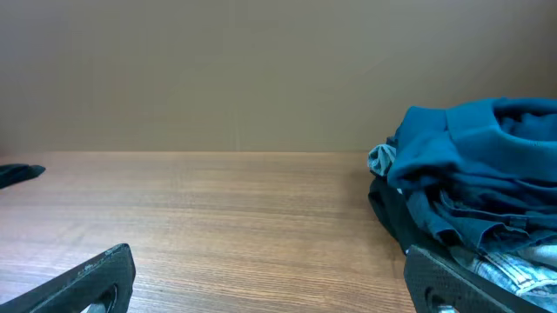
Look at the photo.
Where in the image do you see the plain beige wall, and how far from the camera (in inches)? (261, 69), 22.5 inches
